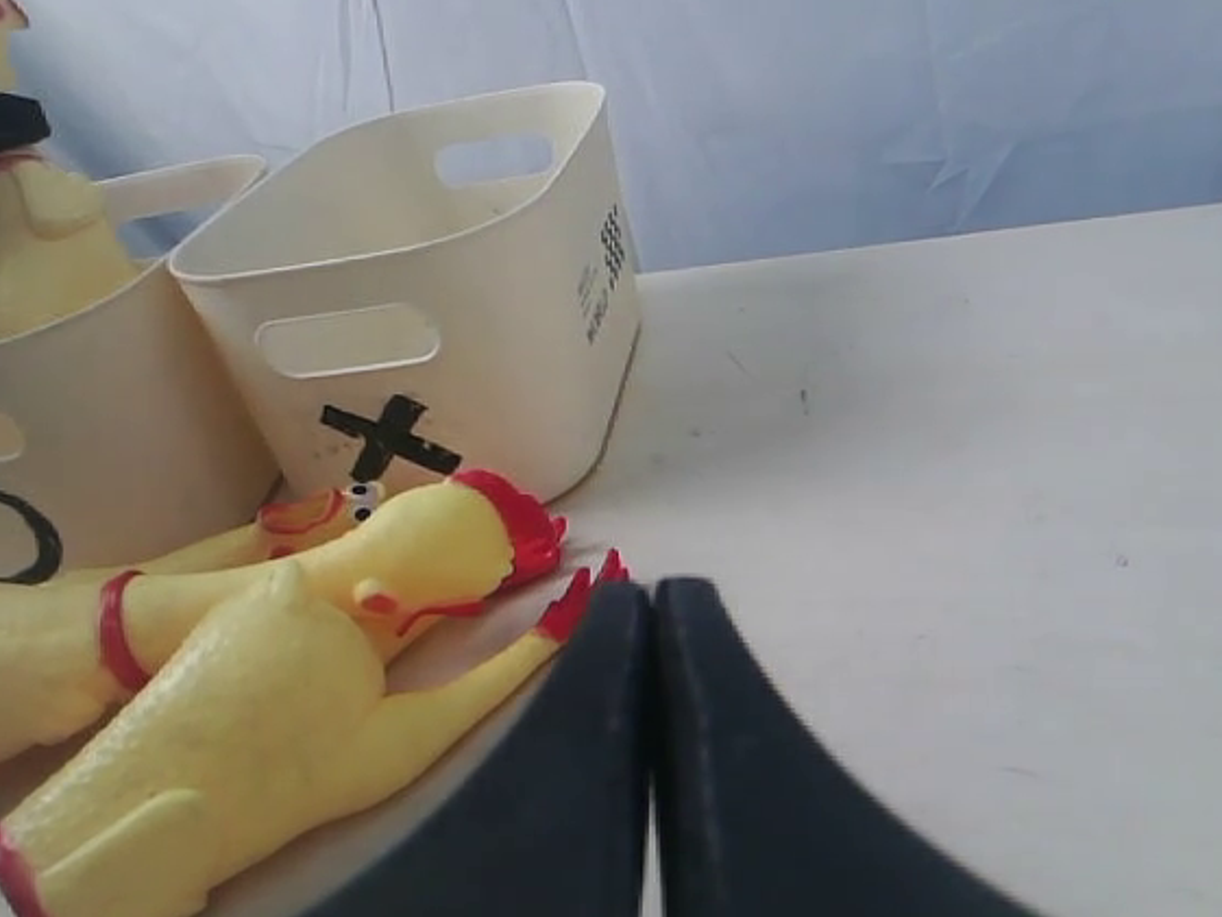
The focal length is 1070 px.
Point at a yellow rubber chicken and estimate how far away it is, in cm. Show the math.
Location: (271, 732)
Edge pixels: (203, 623), (356, 810)
Span in the image = √((356 − 203)² + (810 − 623)²) = 242 px
Real span ≈ 7.9 cm
Depth = focal length × real span / span in the image = 1070 × 7.9 / 242 = 34.9 cm
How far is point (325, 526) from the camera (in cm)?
45.4
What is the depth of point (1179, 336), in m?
0.51
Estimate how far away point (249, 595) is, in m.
0.36
